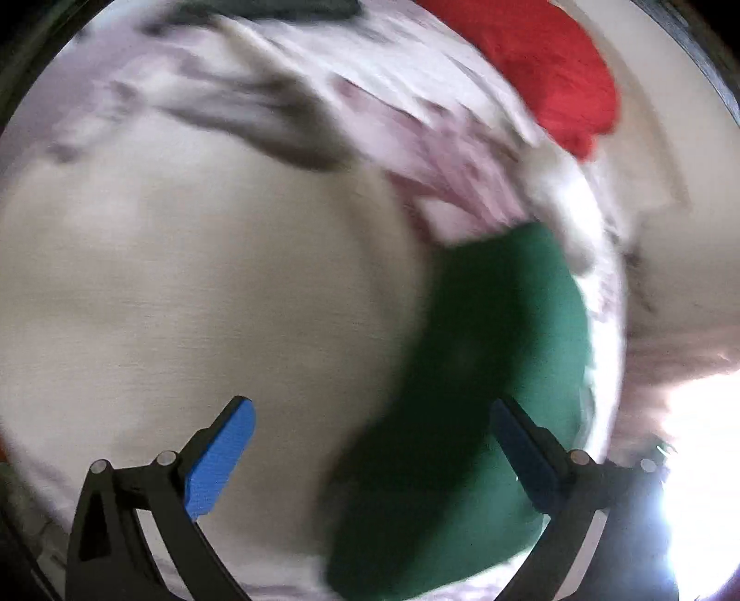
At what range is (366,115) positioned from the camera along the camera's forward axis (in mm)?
243

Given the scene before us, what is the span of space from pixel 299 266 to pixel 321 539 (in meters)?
0.198

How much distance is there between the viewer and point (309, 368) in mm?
179

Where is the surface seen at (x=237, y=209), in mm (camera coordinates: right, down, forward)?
(-94, -69, 170)

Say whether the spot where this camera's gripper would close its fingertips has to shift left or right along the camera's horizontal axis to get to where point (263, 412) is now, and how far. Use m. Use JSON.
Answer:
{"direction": "left", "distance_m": 0.070}

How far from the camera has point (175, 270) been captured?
0.144 metres

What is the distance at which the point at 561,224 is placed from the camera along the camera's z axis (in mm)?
379

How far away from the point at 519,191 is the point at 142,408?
52.7 centimetres

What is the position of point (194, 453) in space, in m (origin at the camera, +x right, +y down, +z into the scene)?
(-0.053, 0.041, 0.064)

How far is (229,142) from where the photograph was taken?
0.559 feet

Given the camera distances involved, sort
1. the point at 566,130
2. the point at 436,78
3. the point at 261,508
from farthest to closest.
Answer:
the point at 566,130
the point at 436,78
the point at 261,508

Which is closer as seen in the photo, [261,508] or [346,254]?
[261,508]

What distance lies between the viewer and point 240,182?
172 mm

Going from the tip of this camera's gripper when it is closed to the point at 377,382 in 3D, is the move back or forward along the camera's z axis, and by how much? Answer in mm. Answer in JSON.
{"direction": "forward", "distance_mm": 72}

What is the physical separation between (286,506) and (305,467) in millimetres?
33

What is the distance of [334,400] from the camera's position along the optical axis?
18.4 centimetres

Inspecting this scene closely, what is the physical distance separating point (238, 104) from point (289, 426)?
0.847 feet

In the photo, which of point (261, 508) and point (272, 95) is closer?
point (261, 508)

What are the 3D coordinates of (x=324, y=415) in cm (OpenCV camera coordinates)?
(-3.5, 6.8, 17.9)

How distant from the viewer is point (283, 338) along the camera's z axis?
174mm

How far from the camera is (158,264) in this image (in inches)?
5.48

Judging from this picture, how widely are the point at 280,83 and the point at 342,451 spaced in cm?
31.1

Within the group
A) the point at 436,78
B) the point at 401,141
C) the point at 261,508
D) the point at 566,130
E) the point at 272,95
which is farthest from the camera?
the point at 566,130

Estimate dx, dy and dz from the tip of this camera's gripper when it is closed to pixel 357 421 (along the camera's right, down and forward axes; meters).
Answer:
(-0.013, 0.041, 0.059)

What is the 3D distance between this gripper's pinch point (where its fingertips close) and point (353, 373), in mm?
66

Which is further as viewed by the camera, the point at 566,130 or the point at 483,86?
the point at 566,130

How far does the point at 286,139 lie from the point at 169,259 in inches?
5.09
